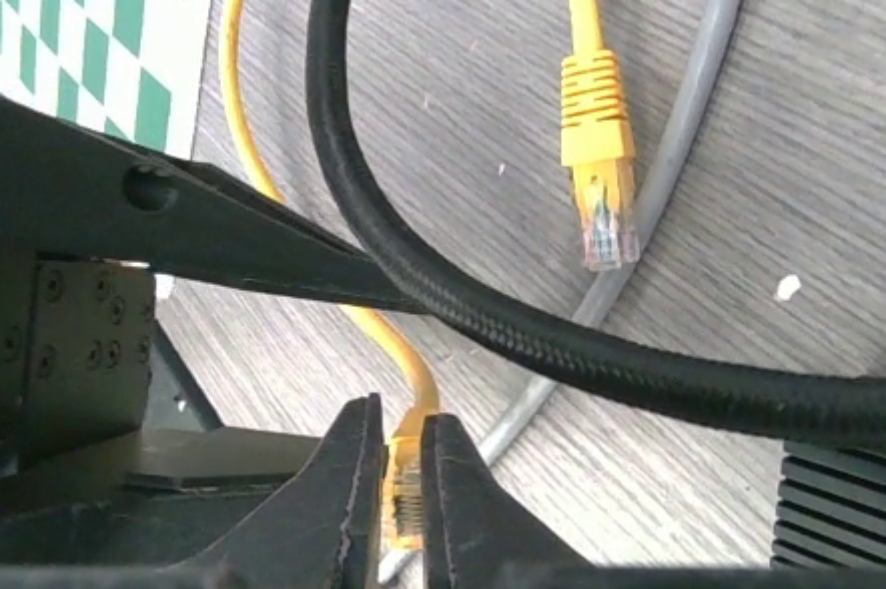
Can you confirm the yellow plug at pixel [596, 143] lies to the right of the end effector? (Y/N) Y
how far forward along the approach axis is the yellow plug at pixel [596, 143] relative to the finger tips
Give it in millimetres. 59 millimetres
